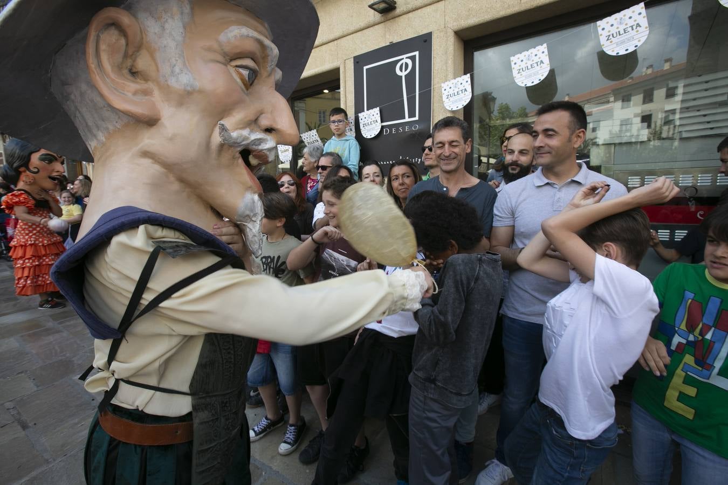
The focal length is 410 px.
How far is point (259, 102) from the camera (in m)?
1.06
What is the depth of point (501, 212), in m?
1.95
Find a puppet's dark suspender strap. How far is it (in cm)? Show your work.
Pixel: (144, 311)
Edges: (99, 410), (215, 251)
Size in pixels = √((215 − 99)² + (410 − 251)²) = 197 px
Actual size ≈ 42.0 cm
Distance = focal length × actual size ÷ size in pixels = 410 × 42.0 ÷ 197 = 87.4 cm
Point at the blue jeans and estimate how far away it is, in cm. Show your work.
Pixel: (519, 374)
Edges: (505, 463), (528, 322)
Size in pixels = √((528 − 505)² + (463 − 322)²) = 143 px
Actual size ≈ 64.2 cm
Distance = focal length × actual size ÷ size in pixels = 410 × 64.2 ÷ 143 = 184.1 cm
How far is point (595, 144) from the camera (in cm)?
274.0
